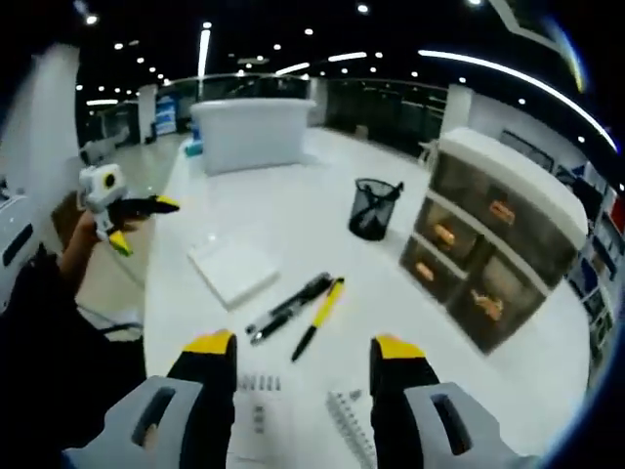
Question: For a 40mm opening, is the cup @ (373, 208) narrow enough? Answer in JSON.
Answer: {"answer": false}

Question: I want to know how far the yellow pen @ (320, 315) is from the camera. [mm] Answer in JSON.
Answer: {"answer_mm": 243}

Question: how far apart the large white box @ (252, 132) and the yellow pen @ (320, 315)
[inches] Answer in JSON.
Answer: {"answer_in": 22.5}

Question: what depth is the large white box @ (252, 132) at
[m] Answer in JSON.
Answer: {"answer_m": 0.568}

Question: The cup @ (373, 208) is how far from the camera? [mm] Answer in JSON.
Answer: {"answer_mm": 347}

